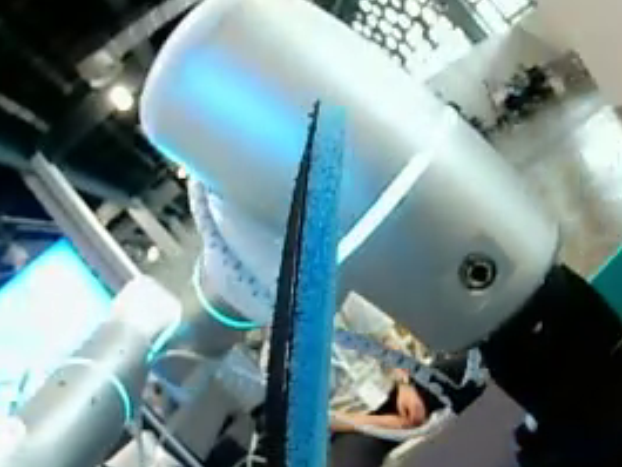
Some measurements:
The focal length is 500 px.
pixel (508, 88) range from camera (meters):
7.01
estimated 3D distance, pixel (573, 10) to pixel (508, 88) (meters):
2.10
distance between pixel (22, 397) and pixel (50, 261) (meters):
0.53
